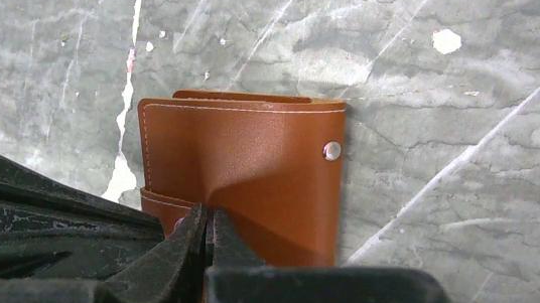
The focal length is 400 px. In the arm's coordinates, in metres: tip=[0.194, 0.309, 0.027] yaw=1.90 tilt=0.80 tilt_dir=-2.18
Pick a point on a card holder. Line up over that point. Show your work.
Card holder: pixel (252, 154)
Where the gripper would land: (239, 197)
Gap right in the picture ≈ 0.013 m
Gap up in the picture ≈ 0.023 m
Picture right, in the arm's axes = (cos(yaw), sin(yaw)) = (cos(1.90), sin(1.90)) = (-0.323, 0.946)
Picture up, in the arm's axes = (-sin(yaw), cos(yaw)) = (-0.946, -0.323)
Move = gap right × picture right + gap up × picture up = 0.013 × (-0.323, 0.946) + 0.023 × (-0.946, -0.323) = (-0.026, 0.005) m
New position = tip + move = (0.194, 0.309) + (-0.026, 0.005) = (0.168, 0.314) m
Length of the move = √((-0.026)² + 0.005²) = 0.026 m
Lined up to begin with (within 0.02 m)? 0.026 ≥ 0.02, so no
